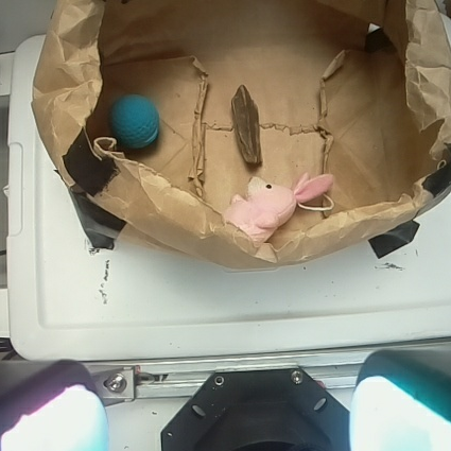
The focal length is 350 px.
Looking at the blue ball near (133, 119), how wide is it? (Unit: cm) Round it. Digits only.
4
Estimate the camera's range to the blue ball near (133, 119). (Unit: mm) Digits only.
263
